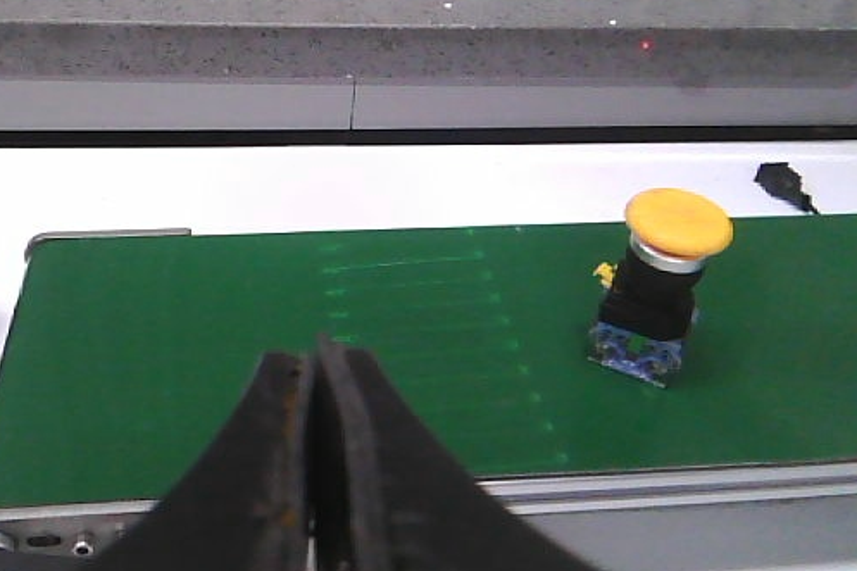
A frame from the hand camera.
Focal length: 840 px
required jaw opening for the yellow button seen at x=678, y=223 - 39 mm
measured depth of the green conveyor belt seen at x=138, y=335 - 365 mm
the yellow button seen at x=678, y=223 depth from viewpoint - 325 mm
